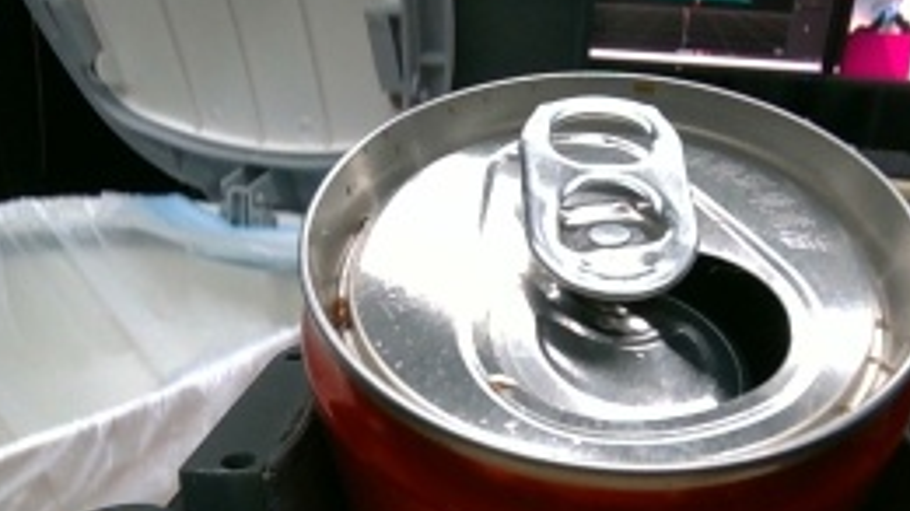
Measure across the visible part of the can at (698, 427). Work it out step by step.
Real span: about 5.4 cm
Edges: (330, 427), (904, 427)
Apparent span = 904 - 330 = 574 px
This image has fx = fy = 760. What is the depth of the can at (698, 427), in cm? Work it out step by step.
Distance from the camera = focal length * real span / apparent span = 760 * 5.4 / 574 = 7.1 cm
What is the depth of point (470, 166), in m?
0.091
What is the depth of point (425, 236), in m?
0.084
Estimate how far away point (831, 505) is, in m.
0.068
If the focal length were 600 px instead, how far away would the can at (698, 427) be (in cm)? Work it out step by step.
Distance from the camera = focal length * real span / apparent span = 600 * 5.4 / 574 = 5.6 cm
